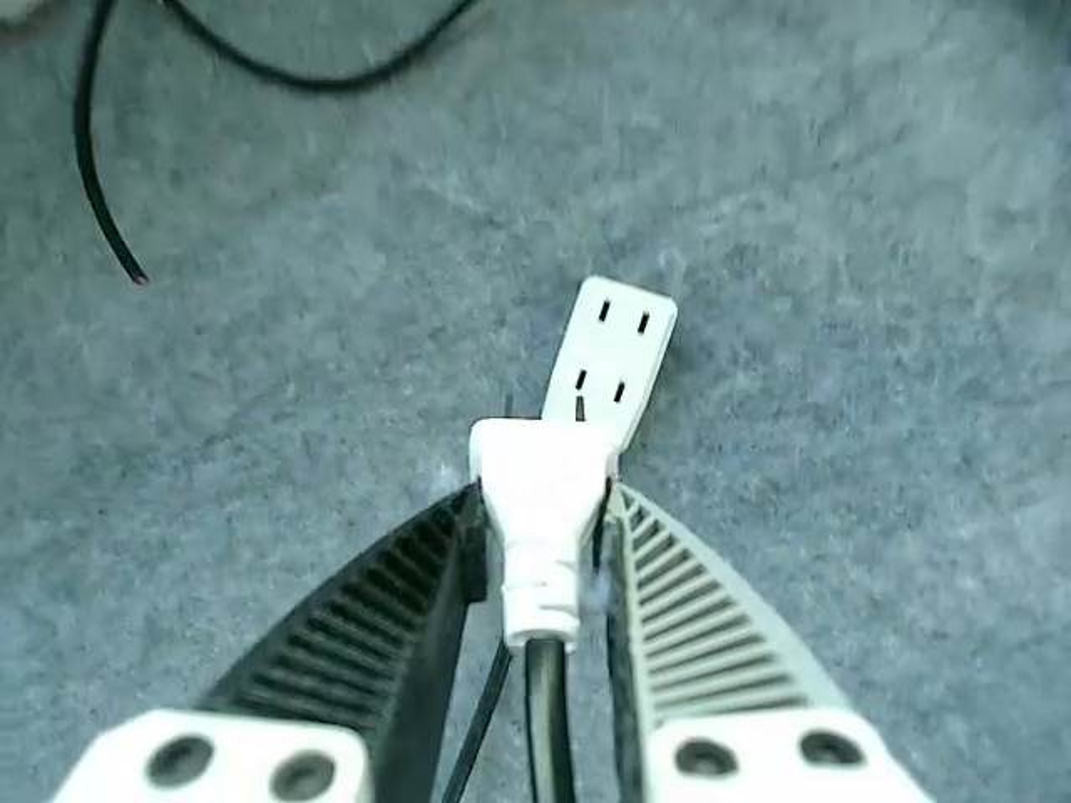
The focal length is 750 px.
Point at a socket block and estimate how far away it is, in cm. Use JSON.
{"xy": [618, 335], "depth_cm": 22.2}
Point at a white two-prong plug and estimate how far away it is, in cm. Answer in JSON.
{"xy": [539, 561], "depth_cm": 12.0}
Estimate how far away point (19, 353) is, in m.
0.254
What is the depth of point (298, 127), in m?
0.253
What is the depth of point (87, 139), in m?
0.258
